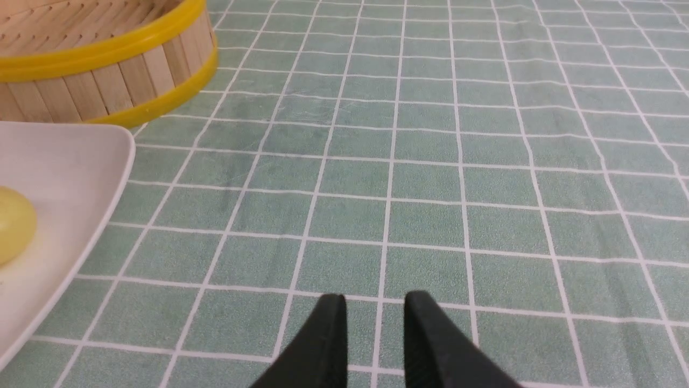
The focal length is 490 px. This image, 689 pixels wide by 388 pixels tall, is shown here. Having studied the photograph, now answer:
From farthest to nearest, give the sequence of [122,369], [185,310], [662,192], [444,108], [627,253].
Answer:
[444,108]
[662,192]
[627,253]
[185,310]
[122,369]

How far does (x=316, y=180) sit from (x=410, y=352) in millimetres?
232

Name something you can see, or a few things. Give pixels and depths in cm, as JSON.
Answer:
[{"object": "plate", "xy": [54, 177], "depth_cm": 32.8}]

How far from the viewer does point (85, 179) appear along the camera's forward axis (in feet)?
1.06

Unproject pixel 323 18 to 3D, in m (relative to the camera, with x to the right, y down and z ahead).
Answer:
(-0.034, -0.199, 0.527)

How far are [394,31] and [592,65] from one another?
0.19 meters

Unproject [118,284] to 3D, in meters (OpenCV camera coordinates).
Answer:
(-0.131, 0.045, 0.272)

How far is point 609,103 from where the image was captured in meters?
0.40

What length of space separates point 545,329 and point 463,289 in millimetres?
44

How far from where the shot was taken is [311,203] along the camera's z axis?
1.041 feet

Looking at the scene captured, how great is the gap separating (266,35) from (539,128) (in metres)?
0.29

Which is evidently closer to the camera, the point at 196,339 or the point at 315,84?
the point at 196,339

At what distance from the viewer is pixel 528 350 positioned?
0.783 feet

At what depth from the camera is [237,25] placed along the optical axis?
516 mm

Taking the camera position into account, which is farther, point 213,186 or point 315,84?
point 315,84

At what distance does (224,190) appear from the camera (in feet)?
1.07

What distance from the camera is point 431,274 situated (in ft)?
0.90

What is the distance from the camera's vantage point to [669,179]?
0.33 meters
